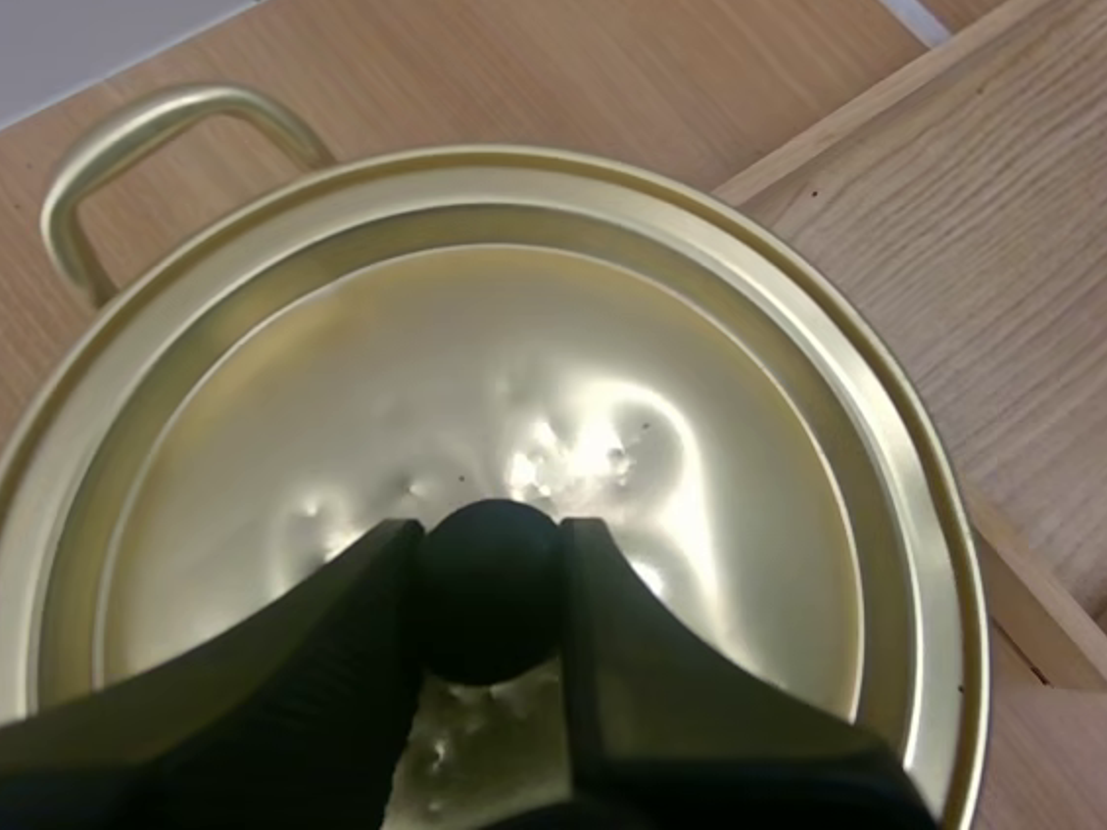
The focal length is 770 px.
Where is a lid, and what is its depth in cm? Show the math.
Position in the image: (422, 335)
Opposite edges: (24, 423), (959, 506)
Span in pixels = √((959 - 24)² + (506 - 423)²) = 939 px
True span ≈ 16.7 cm
Depth = focal length · true span / span in pixels = 770 · 16.7 / 939 = 13.7 cm
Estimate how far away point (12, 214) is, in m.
0.22
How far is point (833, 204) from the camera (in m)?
0.23
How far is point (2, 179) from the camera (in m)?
0.22
